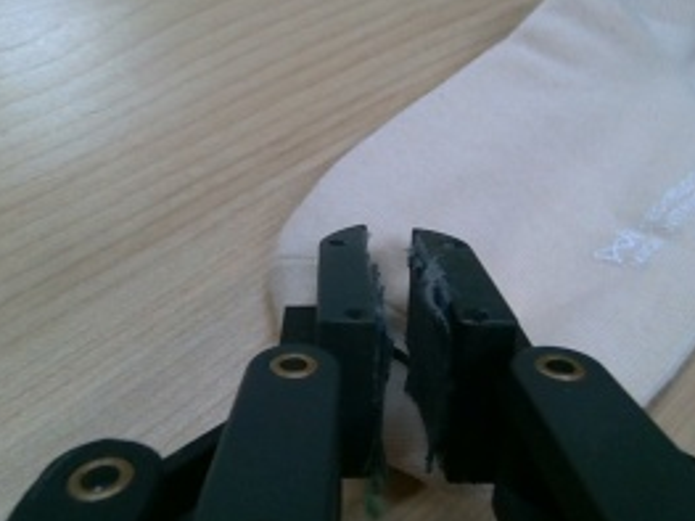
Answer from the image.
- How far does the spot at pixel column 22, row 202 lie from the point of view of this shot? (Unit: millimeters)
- About 121 millimeters.
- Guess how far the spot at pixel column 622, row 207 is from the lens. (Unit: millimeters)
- About 128 millimeters.
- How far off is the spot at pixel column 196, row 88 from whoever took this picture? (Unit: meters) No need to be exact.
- About 0.15 meters.
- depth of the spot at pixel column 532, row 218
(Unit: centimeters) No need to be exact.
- About 12 centimeters.
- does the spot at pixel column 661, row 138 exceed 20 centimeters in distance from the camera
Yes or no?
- No.
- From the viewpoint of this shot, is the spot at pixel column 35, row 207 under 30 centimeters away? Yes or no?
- Yes.
